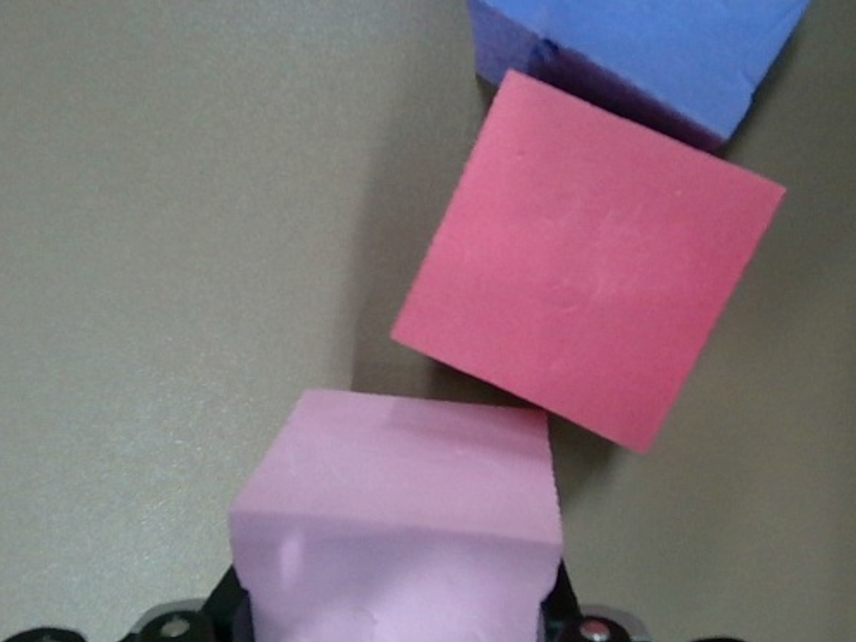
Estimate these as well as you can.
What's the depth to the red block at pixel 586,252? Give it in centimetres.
Maybe 13.5 centimetres.

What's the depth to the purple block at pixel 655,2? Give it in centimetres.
Maybe 12.6 centimetres.

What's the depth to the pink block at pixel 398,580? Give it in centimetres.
Maybe 13.2 centimetres.

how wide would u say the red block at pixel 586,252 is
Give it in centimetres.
Maybe 5.9 centimetres.

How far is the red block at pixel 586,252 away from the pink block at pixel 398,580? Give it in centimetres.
That's roughly 7.6 centimetres.

